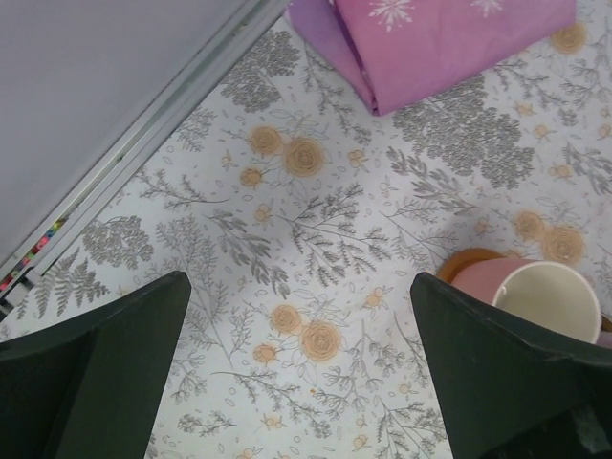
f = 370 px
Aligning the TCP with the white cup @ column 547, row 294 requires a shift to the right.
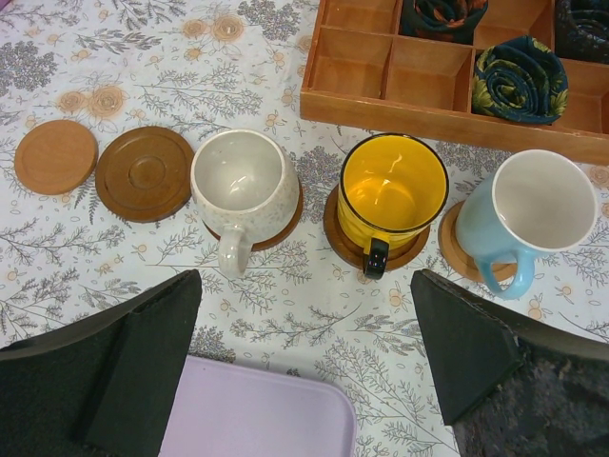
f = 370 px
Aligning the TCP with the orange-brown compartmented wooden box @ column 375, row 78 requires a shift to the right.
